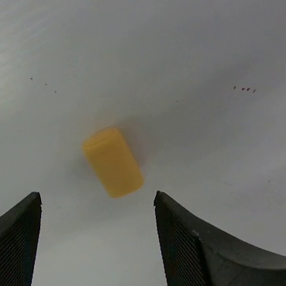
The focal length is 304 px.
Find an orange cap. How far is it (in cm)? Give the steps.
Position in the image: (112, 160)
Edges: (97, 132), (128, 193)
Size in pixels = √((128 - 97)² + (193 - 132)²) = 68 px
Actual size ≈ 4.1 cm
Distance from the camera = focal length × actual size / size in pixels = 304 × 4.1 / 68 = 18.3 cm
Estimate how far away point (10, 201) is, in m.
0.20
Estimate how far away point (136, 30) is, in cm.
15.1
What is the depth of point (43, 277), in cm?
24.1
